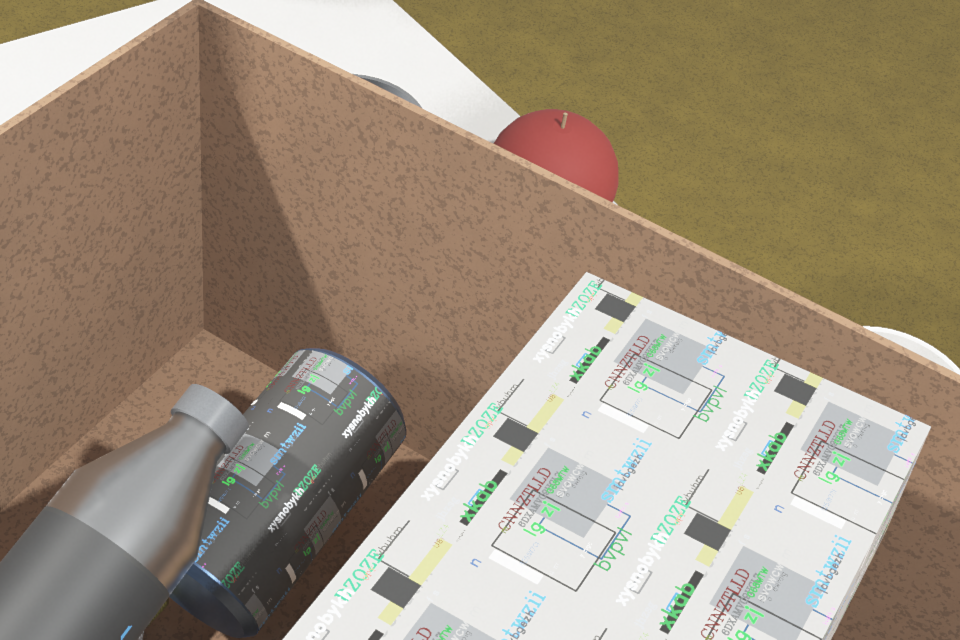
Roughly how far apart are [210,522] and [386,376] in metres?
0.16

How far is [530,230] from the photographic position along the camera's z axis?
597 mm

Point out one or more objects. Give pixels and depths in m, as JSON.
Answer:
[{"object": "bottle", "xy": [119, 531], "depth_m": 0.518}]

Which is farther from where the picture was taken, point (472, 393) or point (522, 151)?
point (522, 151)

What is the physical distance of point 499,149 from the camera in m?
0.58

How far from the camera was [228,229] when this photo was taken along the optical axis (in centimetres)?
71.3

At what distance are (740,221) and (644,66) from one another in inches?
16.58

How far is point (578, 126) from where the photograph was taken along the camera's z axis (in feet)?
2.74

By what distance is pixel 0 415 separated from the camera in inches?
25.26

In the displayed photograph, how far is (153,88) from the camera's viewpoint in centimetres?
62.5

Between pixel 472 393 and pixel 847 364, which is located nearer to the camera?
pixel 847 364

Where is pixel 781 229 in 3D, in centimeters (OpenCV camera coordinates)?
(49.4, -14.8, 225.9)

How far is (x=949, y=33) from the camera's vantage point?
274.1 centimetres

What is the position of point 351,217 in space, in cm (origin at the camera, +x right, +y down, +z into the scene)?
(-6.1, -4.9, 65.5)

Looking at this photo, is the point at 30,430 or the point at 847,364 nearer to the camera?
the point at 847,364

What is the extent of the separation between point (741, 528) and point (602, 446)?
5.4 cm

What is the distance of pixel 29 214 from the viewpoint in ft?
1.93

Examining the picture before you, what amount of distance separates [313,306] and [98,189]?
134mm
